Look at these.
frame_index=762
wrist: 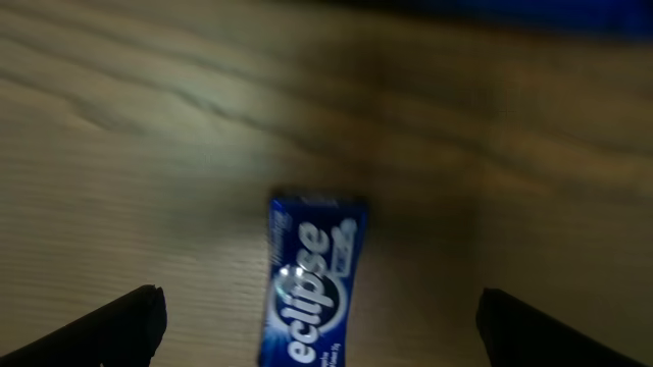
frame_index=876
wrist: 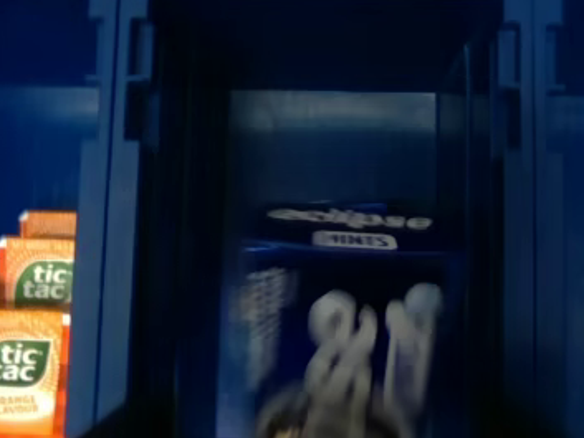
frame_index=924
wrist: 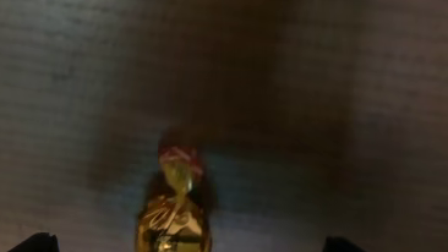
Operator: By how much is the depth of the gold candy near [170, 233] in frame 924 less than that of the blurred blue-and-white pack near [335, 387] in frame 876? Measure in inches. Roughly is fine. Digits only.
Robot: 2
